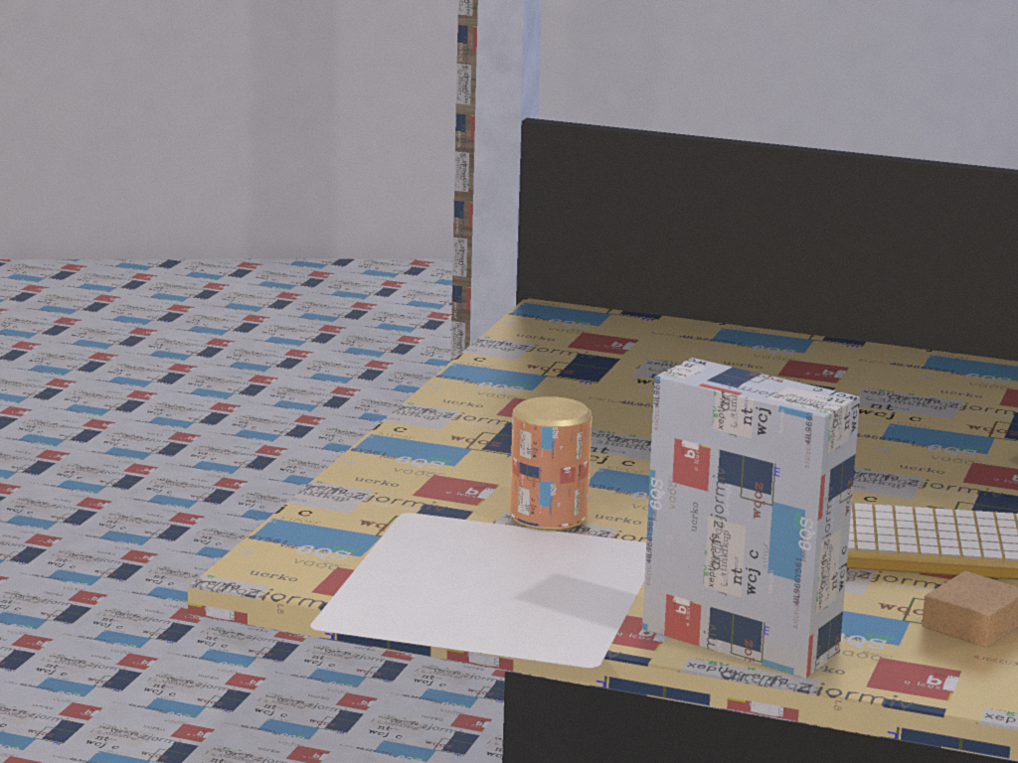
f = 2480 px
**Camera distance of the can at x=550, y=463?
A) 1040 cm B) 489 cm C) 230 cm D) 108 cm**
C) 230 cm

**Camera distance of the spot at pixel x=977, y=625?
A) 211 cm B) 442 cm**
A) 211 cm

**Camera distance of the box at x=750, y=515?
A) 378 cm B) 705 cm C) 109 cm D) 203 cm**
D) 203 cm

